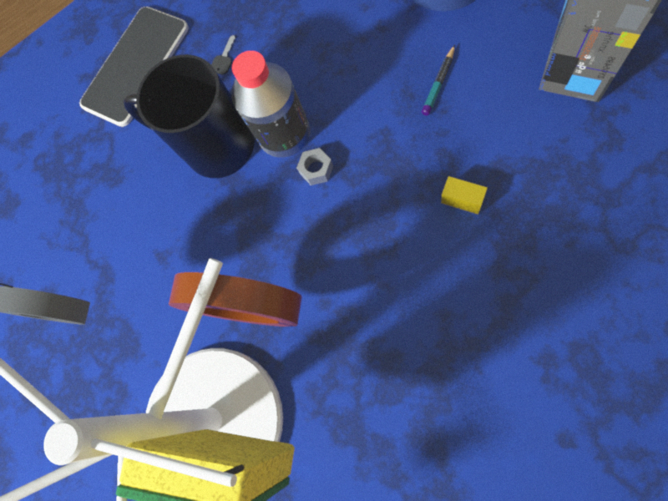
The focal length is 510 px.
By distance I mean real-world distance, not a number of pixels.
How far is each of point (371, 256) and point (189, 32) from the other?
1.210 ft

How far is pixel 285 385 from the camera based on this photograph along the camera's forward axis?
19.72 inches

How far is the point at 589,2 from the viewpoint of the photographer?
1.352 feet

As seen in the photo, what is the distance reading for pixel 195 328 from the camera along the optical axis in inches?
14.72

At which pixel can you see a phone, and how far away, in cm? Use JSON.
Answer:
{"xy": [133, 63], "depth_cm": 62.4}

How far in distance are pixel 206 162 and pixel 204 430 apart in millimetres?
272

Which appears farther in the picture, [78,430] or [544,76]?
[544,76]

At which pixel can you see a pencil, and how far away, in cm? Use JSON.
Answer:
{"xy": [437, 83], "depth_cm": 55.1}

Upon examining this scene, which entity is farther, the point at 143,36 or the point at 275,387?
the point at 143,36

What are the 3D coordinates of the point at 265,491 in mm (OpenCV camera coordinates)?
(-44, 152, 324)

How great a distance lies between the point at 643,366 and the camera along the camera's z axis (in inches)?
17.91

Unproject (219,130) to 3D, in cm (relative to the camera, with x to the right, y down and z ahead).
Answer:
(-11.2, -11.6, 49.8)

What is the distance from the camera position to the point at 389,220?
0.528m

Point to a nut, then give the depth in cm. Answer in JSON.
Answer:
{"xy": [313, 158], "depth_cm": 55.1}

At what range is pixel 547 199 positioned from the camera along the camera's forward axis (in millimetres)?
508

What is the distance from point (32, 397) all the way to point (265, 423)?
22.6 cm

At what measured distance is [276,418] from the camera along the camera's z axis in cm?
48.0

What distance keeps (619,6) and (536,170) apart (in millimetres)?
160

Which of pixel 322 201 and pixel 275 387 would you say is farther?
pixel 322 201

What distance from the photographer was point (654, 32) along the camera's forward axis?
53.5 cm
